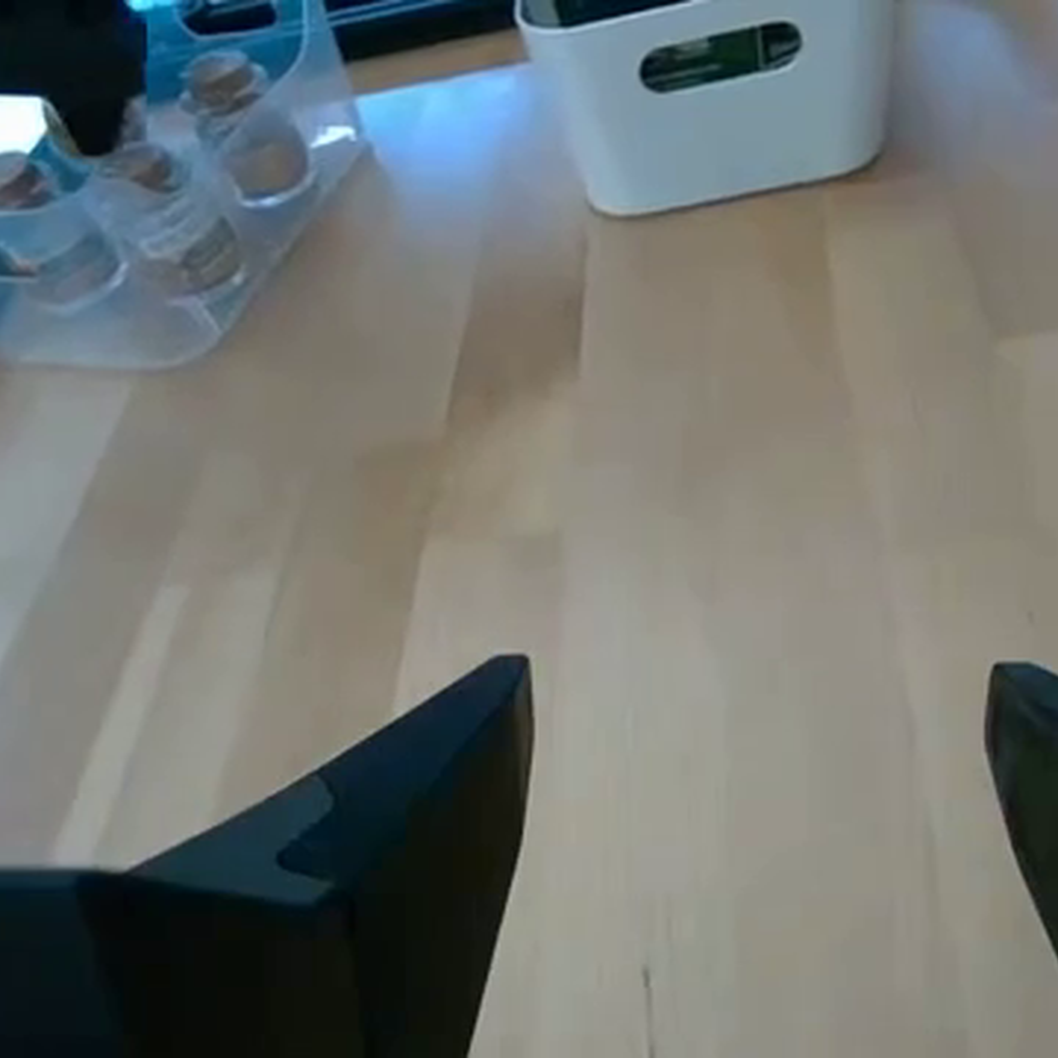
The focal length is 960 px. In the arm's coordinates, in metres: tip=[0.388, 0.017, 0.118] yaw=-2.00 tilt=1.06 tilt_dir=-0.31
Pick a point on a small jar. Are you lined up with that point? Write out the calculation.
Small jar: pixel (245, 130)
Spot straight below the gripper: (816, 995)
Gap right in the picture ≈ -0.197 m
Gap up in the picture ≈ 0.332 m
Picture right, in the arm's axes = (cos(yaw), sin(yaw)) = (cos(-2.00), sin(-2.00)) = (-0.416, -0.909)
Picture up, in the arm's axes = (-sin(yaw), cos(yaw)) = (0.909, -0.416)
Move = gap right · picture right + gap up · picture up = -0.197 · (-0.416, -0.909) + 0.332 · (0.909, -0.416) = (0.384, 0.041) m
Target = tip + move = (0.388, 0.017) + (0.384, 0.041) = (0.772, 0.058) m
Length of the move = √(0.384² + 0.041²) = 0.386 m
Lined up (within 0.02 m)? 0.386 ≥ 0.02, so no
